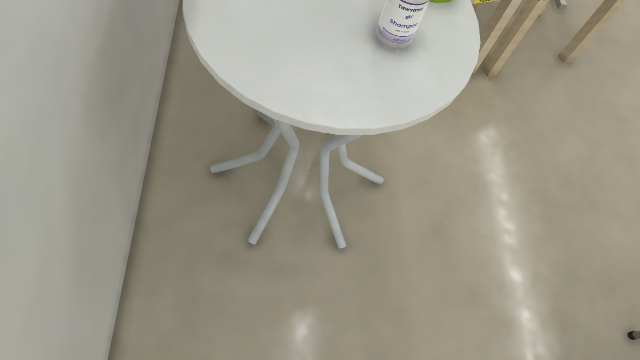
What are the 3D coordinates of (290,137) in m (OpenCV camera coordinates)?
(-0.070, -0.102, 1.110)

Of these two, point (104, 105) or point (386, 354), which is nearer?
point (104, 105)

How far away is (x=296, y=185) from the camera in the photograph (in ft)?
5.050

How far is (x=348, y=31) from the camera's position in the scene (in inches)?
35.41

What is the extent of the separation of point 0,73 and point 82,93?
295 millimetres

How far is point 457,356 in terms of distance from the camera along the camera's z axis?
1351 millimetres

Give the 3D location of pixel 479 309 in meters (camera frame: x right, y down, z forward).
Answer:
(0.491, 0.398, 1.429)

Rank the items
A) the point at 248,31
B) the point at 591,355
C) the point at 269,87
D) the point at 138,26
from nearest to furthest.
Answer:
the point at 269,87
the point at 248,31
the point at 138,26
the point at 591,355

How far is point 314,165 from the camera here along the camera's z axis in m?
1.586

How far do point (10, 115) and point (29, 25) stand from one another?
14.5 centimetres

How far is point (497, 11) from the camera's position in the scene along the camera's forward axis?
1.645 metres

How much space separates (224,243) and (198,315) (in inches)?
8.74

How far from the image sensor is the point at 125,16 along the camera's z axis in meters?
1.168

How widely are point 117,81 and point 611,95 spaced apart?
1925 millimetres

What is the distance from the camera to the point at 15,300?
713 mm

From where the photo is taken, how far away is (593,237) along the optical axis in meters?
1.617

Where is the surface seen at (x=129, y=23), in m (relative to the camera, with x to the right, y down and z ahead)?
(-0.494, -0.406, 1.205)

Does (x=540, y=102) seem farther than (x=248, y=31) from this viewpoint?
Yes

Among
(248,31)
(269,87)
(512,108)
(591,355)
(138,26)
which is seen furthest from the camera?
(512,108)

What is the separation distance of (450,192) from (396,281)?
393 millimetres

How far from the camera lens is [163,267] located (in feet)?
4.417

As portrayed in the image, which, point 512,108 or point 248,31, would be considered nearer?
point 248,31

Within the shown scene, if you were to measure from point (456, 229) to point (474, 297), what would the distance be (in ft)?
0.747
